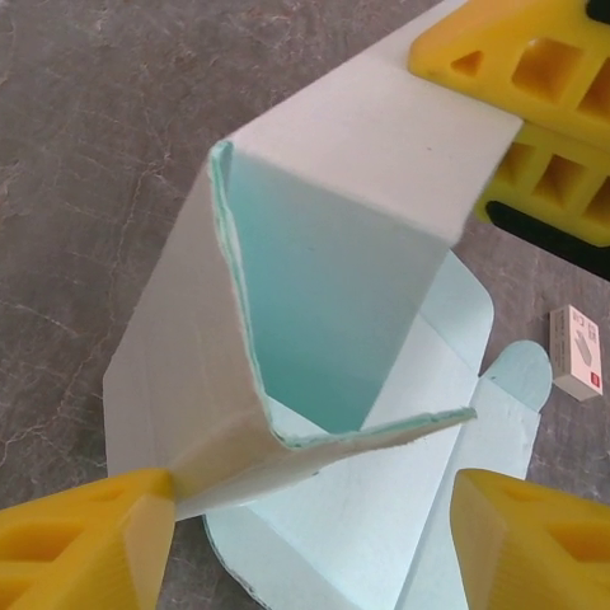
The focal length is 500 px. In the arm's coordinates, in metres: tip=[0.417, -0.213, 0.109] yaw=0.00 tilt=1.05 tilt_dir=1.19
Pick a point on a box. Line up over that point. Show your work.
Box: pixel (338, 294)
Where the gripper would land: (161, 523)
Gap right in the image ≈ -0.012 m, ignoring height (the point only appears right of the landing spot because of the viewpoint)
Gap up in the image ≈ 0.026 m
Image right, in the arm's axes = (cos(yaw), sin(yaw)) = (cos(0.00), sin(0.00)) = (1.000, 0.000)
Image up, in the arm's axes = (-sin(yaw), cos(yaw)) = (0.000, 1.000)
Move = gap right × image right + gap up × image up = -0.012 × (1.000, 0.000) + 0.026 × (0.000, 1.000) = (-0.012, 0.026) m
Goal = tip + move = (0.417, -0.213) + (-0.012, 0.026) = (0.405, -0.187) m
Distance to move = √((-0.012)² + 0.026²) = 0.029 m
Lined up before the move (within 0.02 m)? 0.029 ≥ 0.02, so no
